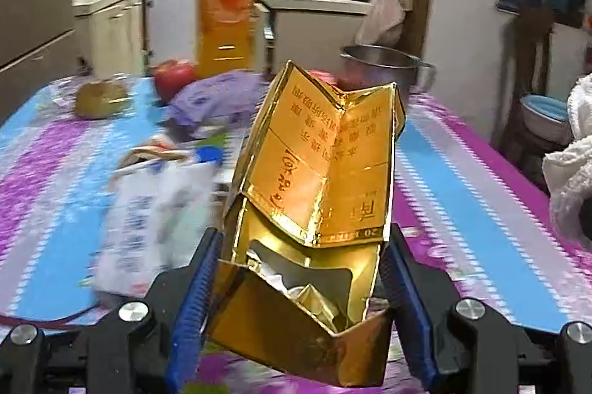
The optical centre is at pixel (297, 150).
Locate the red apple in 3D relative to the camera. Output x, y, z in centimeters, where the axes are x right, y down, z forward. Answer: (-19.8, -10.5, 55.6)
